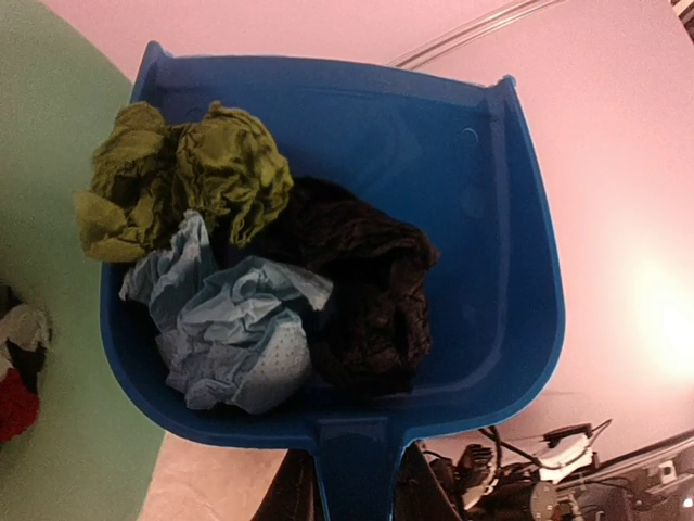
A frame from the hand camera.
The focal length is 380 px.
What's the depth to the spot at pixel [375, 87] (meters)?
0.128
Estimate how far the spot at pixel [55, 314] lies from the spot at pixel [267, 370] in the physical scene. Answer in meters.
0.339
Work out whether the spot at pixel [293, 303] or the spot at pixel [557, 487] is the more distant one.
spot at pixel [557, 487]
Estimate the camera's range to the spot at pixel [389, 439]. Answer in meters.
0.078
